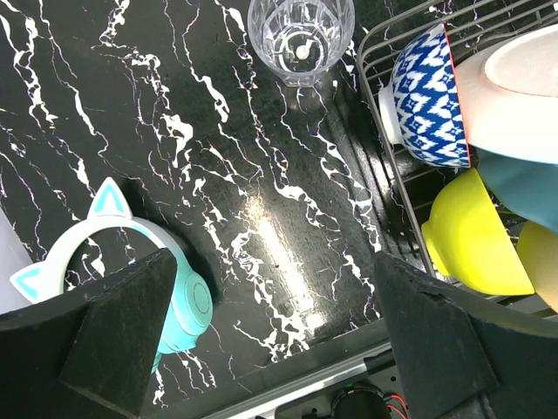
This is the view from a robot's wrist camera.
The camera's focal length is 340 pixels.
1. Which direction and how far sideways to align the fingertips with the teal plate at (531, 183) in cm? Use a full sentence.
Seen from the wrist camera, the teal plate at (531, 183) is offset from the fingertips by 18.1 cm right.
